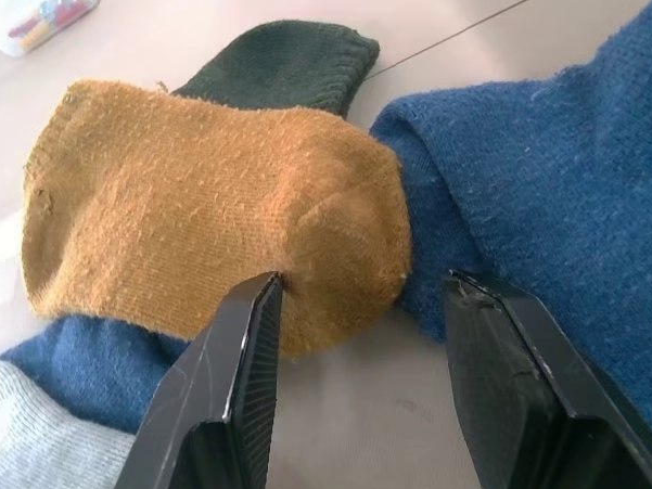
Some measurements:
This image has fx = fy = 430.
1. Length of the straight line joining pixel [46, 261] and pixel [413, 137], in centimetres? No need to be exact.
13
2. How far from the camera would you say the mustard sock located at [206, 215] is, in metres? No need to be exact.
0.11
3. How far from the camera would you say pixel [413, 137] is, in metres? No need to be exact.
0.11
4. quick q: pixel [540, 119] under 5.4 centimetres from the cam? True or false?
False
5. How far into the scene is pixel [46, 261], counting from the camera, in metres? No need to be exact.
0.15
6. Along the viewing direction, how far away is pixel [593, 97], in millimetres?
90
